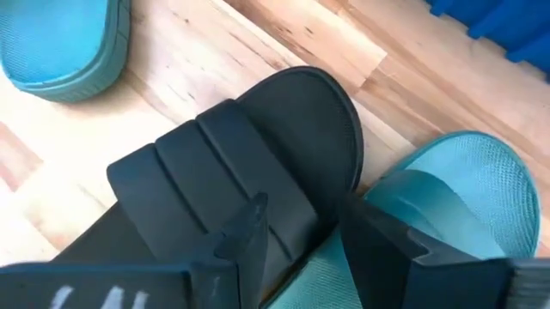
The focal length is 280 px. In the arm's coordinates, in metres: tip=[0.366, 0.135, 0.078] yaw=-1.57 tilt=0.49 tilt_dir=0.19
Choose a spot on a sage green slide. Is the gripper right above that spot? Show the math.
Sage green slide: at (448, 191)
Going straight down, the gripper lands at: (307, 200)
Gap right in the image ≈ 0.073 m
Gap up in the image ≈ 0.004 m
Image right, in the arm's axes = (cos(yaw), sin(yaw)) = (cos(-1.57), sin(-1.57)) = (0.001, -1.000)
Image up, in the arm's axes = (-sin(yaw), cos(yaw)) = (1.000, 0.001)
Move = gap right × image right + gap up × image up = 0.073 × (0.001, -1.000) + 0.004 × (1.000, 0.001) = (0.004, -0.073) m
Target = tip + move = (0.366, 0.135) + (0.004, -0.073) = (0.370, 0.062) m
Distance to move = √(0.004² + (-0.073)²) = 0.073 m
Lined up (within 0.02 m)? 0.073 ≥ 0.02, so no
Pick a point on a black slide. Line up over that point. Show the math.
Black slide: at (218, 159)
Going straight down, the gripper lands at: (307, 200)
Gap right in the image ≈ -0.043 m
Gap up in the image ≈ 0.020 m
Image right, in the arm's axes = (cos(yaw), sin(yaw)) = (cos(-1.57), sin(-1.57)) = (0.001, -1.000)
Image up, in the arm's axes = (-sin(yaw), cos(yaw)) = (1.000, 0.001)
Move = gap right × image right + gap up × image up = -0.043 × (0.001, -1.000) + 0.020 × (1.000, 0.001) = (0.020, 0.043) m
Target = tip + move = (0.366, 0.135) + (0.020, 0.043) = (0.386, 0.178) m
Distance to move = √(0.020² + 0.043²) = 0.047 m
Lined up before moving (within 0.02 m)? 0.047 ≥ 0.02, so no
